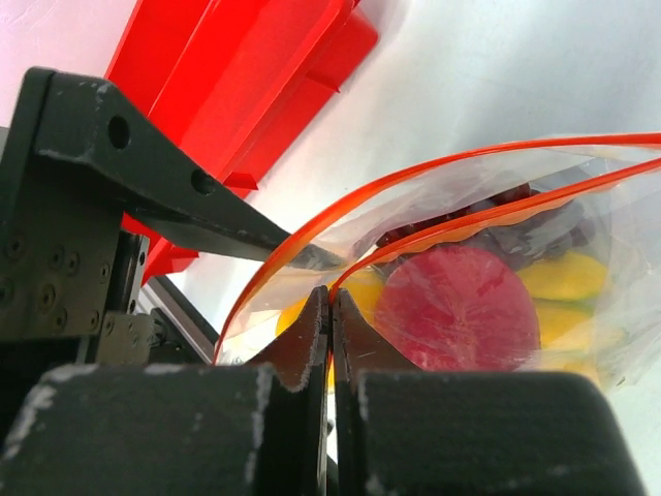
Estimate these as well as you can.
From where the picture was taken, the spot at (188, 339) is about 57.3 cm away.
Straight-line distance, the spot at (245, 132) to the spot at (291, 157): 8.0 cm.
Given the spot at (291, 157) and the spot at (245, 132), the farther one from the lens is the spot at (291, 157).
